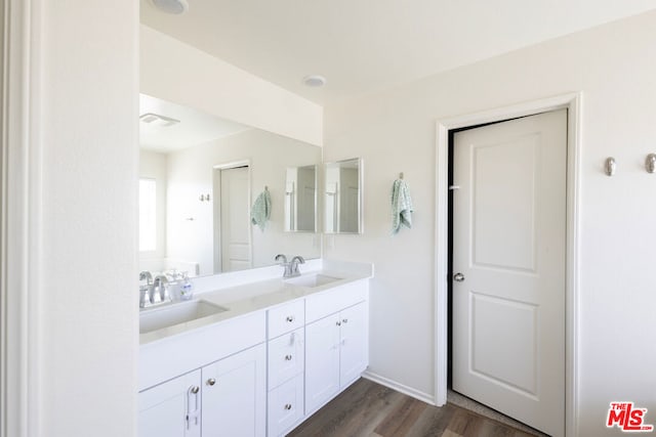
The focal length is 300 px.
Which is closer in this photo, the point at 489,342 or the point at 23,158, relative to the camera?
the point at 23,158

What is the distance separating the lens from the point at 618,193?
60.2 inches

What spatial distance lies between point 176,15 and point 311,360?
208 centimetres

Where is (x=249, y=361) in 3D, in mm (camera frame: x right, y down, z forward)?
(-402, 736, 1559)

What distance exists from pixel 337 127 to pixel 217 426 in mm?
2238

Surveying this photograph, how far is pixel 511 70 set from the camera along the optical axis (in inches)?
71.9

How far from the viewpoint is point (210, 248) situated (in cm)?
200

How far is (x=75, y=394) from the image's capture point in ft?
2.10

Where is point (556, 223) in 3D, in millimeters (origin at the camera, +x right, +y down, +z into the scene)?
(1332, 30, 1774)

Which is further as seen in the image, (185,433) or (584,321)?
(584,321)

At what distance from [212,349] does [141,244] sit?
786 mm

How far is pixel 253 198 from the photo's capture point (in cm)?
226

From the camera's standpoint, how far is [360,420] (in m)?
1.98

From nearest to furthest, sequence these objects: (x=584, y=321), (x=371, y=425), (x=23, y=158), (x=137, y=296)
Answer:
(x=23, y=158) → (x=137, y=296) → (x=584, y=321) → (x=371, y=425)

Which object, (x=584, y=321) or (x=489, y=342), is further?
(x=489, y=342)

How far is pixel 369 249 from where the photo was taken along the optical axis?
248 cm

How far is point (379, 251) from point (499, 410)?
4.33ft

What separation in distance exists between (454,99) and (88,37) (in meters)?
1.99

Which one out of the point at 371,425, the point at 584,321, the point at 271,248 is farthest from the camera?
the point at 271,248

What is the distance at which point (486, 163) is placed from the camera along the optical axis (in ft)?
6.73

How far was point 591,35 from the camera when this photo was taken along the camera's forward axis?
1596 millimetres

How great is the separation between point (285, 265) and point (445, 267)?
1.20 m

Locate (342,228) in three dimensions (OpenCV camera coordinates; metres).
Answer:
(0.13, 0.09, 2.58)
